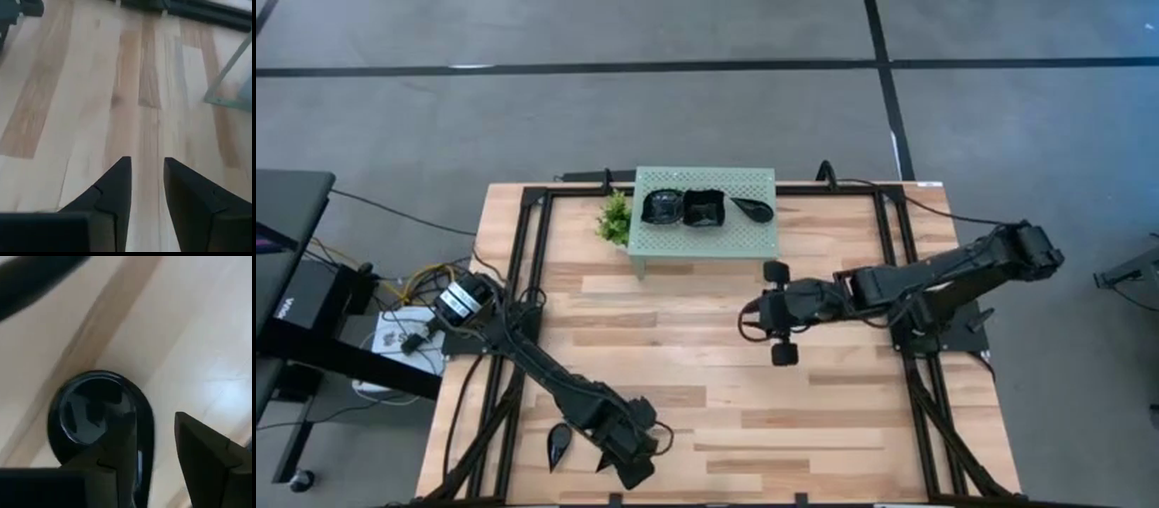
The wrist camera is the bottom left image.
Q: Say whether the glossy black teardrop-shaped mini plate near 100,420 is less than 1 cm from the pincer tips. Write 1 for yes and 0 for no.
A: 0
